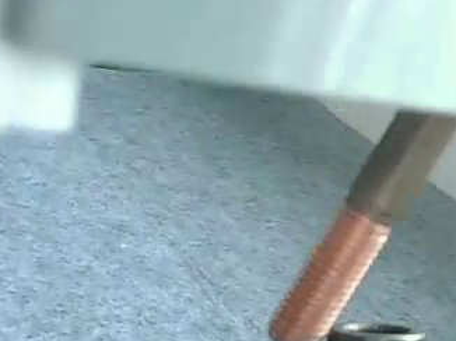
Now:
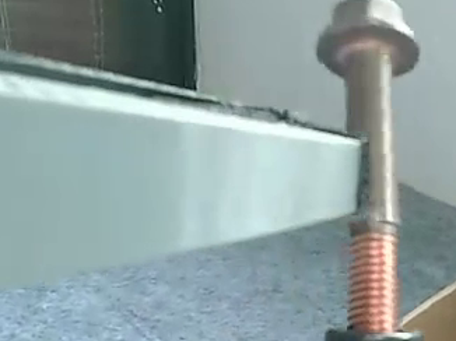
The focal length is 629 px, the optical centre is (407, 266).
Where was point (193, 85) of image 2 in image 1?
hidden
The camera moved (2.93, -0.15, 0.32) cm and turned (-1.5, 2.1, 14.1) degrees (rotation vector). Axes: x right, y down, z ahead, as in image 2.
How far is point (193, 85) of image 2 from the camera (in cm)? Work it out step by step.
Match in image 1: hidden, so can't triangulate
Estimated depth ≈ 77.9 cm
